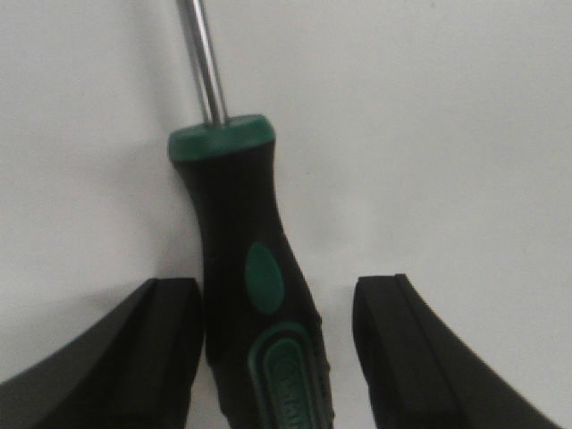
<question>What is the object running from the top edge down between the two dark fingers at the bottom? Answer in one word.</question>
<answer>Screwdriver</answer>
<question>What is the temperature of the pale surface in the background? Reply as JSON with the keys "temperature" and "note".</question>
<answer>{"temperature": null, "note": "Can't tell from the photo"}</answer>
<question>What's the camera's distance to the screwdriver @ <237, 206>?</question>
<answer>It's about 0.110 meters away.</answer>
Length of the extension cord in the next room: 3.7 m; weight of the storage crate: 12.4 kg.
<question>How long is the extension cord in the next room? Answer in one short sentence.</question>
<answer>The extension cord is 3.7 m long.</answer>
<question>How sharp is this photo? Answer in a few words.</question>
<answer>Soft and somewhat blurry</answer>
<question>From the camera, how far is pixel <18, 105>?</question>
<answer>Around 0.109 meters.</answer>
